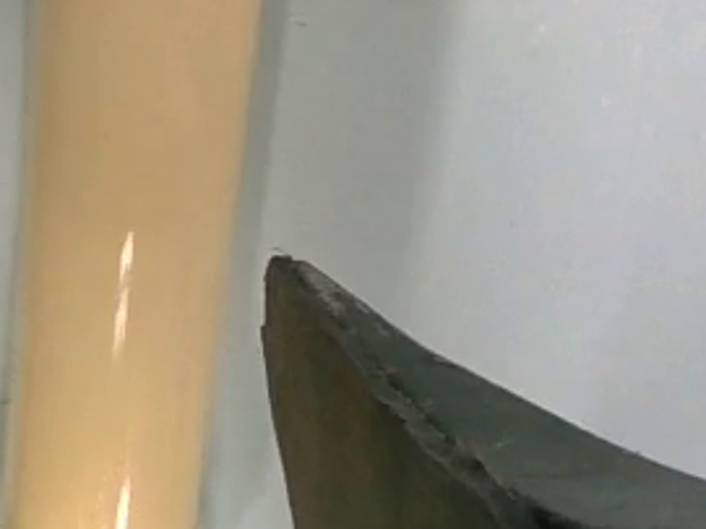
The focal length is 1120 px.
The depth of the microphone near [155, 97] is 0.146 meters.
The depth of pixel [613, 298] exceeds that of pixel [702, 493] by 0.116 meters.
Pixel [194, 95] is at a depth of 0.149 meters.
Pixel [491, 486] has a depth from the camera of 0.082 meters.
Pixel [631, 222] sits 0.192 meters from the camera.
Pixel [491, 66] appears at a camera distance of 0.180 meters.
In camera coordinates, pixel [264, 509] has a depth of 0.231 meters.
